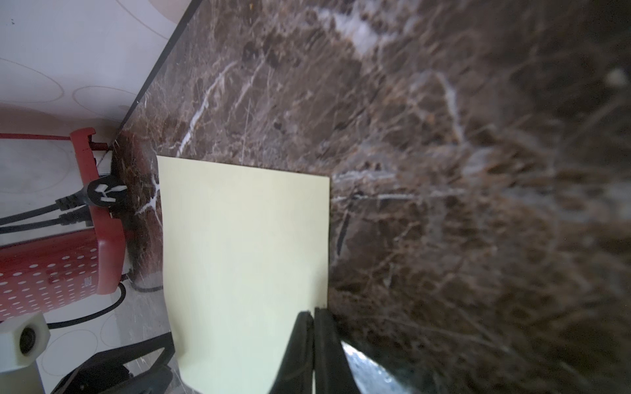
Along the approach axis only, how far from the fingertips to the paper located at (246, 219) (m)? I'd say 0.043 m.
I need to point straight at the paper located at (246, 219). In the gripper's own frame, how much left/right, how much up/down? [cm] The gripper should go 3.9 cm left and 2.1 cm up.
